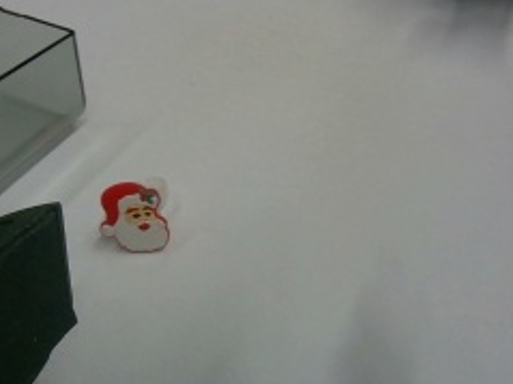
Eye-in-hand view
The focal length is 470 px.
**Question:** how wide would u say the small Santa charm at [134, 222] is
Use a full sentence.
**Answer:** To grasp the small Santa charm at [134, 222], the gripper must open about 0.018 meters.

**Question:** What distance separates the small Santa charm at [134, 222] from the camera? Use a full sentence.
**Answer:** The camera is separated from the small Santa charm at [134, 222] by 0.156 meters.

